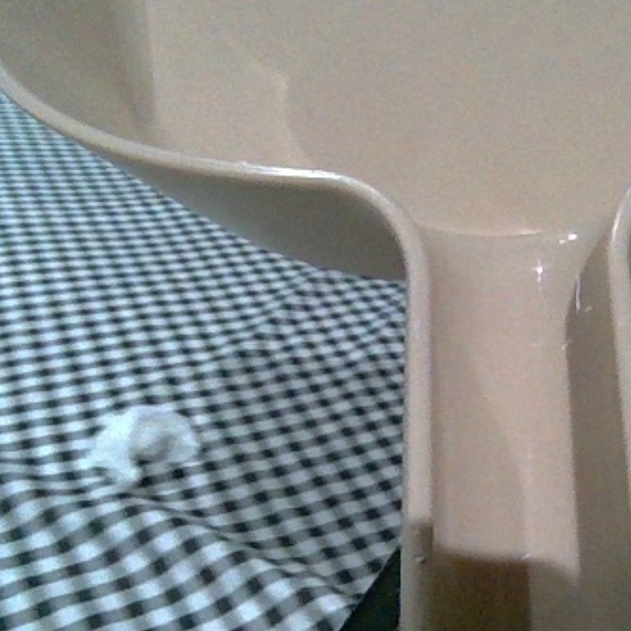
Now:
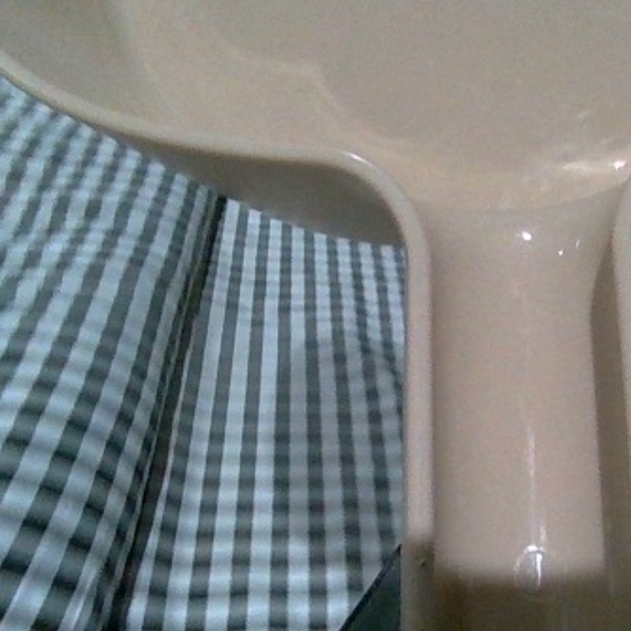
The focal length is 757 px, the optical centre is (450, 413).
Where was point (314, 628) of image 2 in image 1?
out of view
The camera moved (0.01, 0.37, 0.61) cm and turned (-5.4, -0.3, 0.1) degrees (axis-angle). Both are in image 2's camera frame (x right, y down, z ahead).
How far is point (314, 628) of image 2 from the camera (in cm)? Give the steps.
Same point in image 1: out of view, so can't triangulate
Depth: about 38.3 cm
